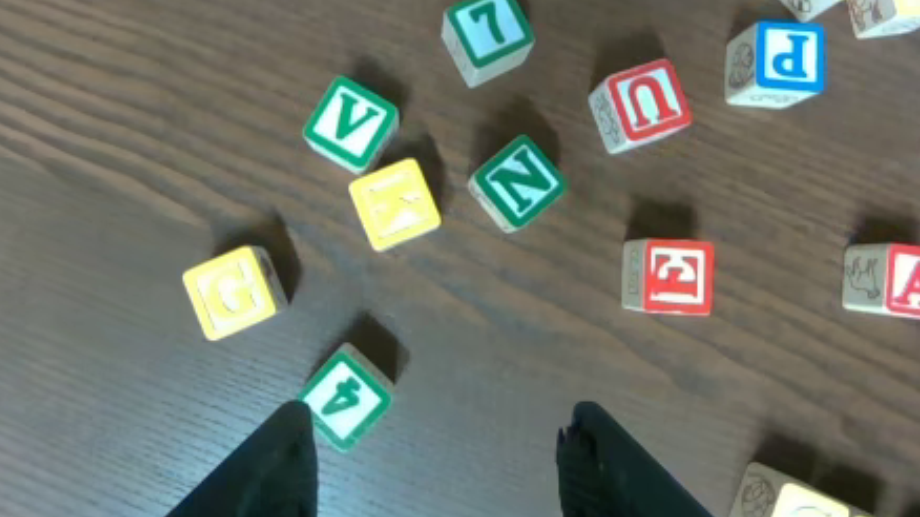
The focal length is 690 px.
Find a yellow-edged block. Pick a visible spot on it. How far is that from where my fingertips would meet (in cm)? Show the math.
Where the fingertips would meet: pixel (426, 442), depth ≈ 9.5 cm
Yellow-edged block: pixel (393, 198), depth ≈ 28.1 cm
Forward = object depth - fingertip depth = 28.1 - 9.5 = 18.6 cm
Right of the fingertips ≈ -1.5 cm
Down from the fingertips ≈ -3.4 cm
Straight-line distance = √(forward² + right² + down²) = √(18.6² + (-1.5)² + (-3.4)²) = 19.0 cm
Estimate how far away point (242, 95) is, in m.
0.314
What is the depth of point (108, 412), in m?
0.298
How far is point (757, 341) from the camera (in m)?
0.310
